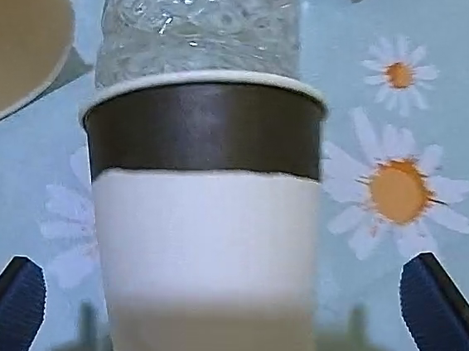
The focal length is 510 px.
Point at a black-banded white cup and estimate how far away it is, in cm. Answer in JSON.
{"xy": [205, 161], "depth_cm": 12.0}
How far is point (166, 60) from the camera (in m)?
0.142
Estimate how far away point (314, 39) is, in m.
0.217
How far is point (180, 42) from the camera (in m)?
0.143
